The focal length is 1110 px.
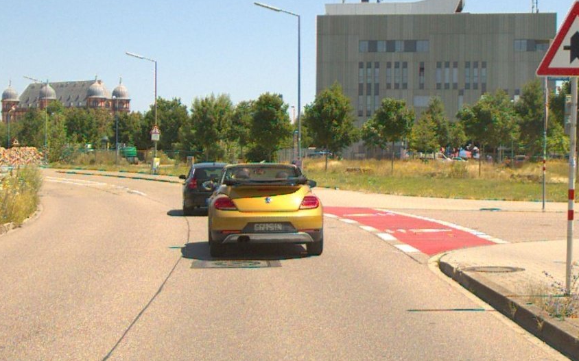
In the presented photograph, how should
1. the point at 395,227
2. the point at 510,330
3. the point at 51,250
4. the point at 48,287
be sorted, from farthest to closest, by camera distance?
the point at 395,227 > the point at 51,250 > the point at 48,287 > the point at 510,330

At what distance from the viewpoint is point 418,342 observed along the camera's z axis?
358 inches

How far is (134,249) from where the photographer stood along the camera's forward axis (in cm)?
1848

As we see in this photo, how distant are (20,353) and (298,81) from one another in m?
48.7

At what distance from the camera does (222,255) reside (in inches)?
674

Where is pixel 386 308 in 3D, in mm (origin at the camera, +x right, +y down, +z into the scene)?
(973, 1226, 11138)

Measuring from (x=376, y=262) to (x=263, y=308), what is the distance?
472 cm

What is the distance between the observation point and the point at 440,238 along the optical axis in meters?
20.6

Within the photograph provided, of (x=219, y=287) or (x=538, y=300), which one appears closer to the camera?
(x=538, y=300)

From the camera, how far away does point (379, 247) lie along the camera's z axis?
18.2 metres

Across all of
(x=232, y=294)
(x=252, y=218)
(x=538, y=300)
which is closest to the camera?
(x=538, y=300)

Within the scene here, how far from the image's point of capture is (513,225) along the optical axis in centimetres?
2389

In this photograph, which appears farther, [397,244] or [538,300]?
[397,244]

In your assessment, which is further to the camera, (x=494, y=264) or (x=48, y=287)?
(x=494, y=264)

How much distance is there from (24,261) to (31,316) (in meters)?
6.17

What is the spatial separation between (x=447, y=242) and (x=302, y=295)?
7543 millimetres

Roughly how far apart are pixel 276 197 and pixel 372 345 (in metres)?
7.74

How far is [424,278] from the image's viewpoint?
1378 cm

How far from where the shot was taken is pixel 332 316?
1070 cm

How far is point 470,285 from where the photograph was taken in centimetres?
1298

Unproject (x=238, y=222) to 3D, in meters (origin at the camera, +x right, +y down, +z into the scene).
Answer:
(-0.76, 0.59, 16.39)

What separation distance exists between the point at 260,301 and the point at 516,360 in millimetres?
3913

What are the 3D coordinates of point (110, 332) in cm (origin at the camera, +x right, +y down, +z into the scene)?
(-155, 125, 957)
